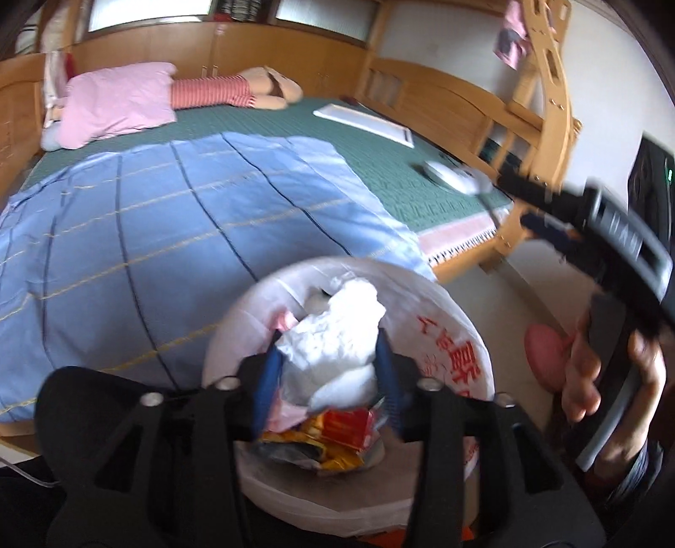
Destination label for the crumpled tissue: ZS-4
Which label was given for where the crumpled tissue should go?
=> ZS-4
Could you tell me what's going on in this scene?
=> A black gripper is positioned over a lined bin with crumpled white material and shiny wrappers inside. Behind it is a wooden bed with coverings and a pillow, and a hand holds another dark device on the right.
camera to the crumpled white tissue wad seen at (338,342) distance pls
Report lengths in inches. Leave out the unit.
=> 4.2
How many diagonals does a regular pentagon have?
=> A regular pentagon has five diagonals.
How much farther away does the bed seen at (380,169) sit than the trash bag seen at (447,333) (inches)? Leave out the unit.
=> 19.3
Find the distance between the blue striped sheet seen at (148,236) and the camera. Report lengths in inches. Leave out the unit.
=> 13.8
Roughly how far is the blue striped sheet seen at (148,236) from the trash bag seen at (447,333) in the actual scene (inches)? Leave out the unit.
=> 18.1
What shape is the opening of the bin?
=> The bin's opening is round.
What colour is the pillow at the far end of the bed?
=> Pink
